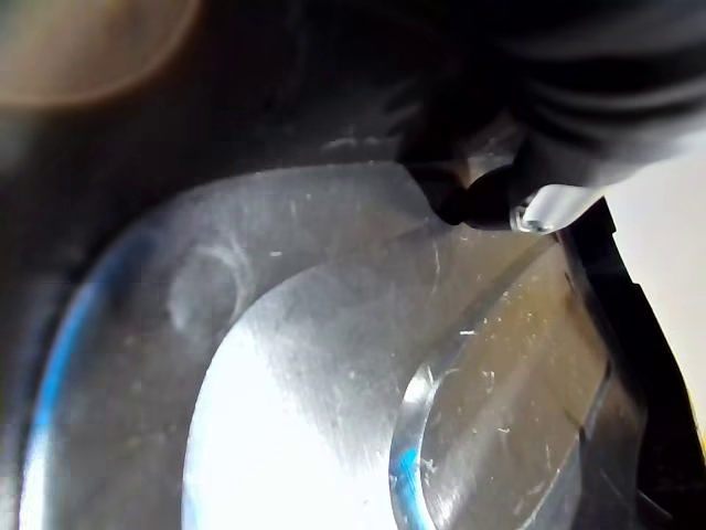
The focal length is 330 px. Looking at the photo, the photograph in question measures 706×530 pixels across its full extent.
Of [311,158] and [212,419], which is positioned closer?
[212,419]

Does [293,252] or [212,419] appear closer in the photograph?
[212,419]

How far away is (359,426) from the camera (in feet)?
0.26

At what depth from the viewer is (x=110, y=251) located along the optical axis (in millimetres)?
109

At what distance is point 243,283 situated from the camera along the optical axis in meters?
0.14

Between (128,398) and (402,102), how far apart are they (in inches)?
5.01

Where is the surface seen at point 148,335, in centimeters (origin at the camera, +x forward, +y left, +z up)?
(12.1, 7.8, -2.2)

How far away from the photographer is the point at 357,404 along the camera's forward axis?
0.08 m

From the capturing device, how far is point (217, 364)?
87mm

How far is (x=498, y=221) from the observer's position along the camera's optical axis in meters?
0.08

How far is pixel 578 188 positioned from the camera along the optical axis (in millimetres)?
59

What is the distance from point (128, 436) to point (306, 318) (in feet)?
0.27

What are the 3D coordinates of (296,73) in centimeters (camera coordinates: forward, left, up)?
(6.4, 1.3, 3.9)

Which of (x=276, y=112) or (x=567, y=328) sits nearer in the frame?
(x=276, y=112)

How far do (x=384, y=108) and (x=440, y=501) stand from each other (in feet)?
0.33

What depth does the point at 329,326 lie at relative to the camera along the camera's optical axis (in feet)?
0.27

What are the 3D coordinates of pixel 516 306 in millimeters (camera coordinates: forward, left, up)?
(121, -57, -12)

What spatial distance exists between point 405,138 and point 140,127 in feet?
0.29

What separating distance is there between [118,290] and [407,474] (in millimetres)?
111

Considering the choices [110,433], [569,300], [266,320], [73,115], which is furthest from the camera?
[569,300]

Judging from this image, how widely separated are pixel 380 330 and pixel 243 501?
0.156 ft

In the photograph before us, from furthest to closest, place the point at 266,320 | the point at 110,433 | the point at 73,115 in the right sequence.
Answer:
the point at 110,433 → the point at 266,320 → the point at 73,115

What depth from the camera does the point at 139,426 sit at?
112 millimetres
